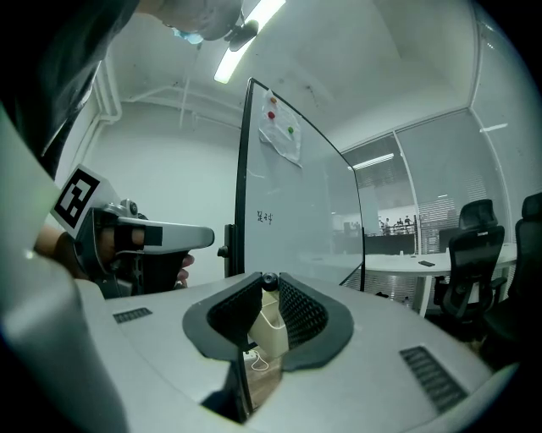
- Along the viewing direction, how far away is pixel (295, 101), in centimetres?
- 210.1 cm
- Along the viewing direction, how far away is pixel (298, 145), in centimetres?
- 48.0 cm
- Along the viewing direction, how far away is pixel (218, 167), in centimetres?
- 215.8 cm
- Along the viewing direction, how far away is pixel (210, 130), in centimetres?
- 212.2 cm
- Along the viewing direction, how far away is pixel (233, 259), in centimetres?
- 24.2 cm
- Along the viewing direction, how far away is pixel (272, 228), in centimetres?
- 33.4 cm
